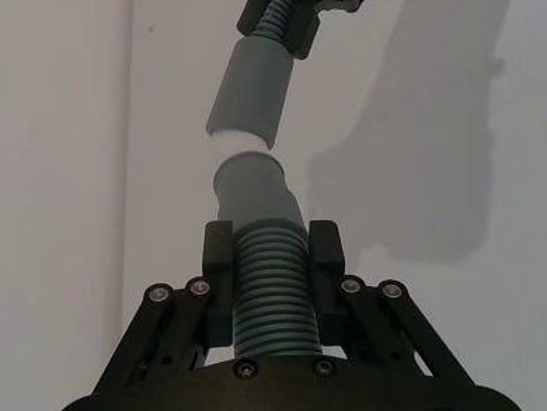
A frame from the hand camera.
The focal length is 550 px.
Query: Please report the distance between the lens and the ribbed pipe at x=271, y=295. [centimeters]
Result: 14.6
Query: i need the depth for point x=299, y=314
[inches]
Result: 5.7
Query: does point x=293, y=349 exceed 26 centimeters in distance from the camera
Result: no
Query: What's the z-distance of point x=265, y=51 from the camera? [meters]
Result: 0.195
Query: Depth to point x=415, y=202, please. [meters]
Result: 0.302
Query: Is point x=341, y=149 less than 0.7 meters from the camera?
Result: yes
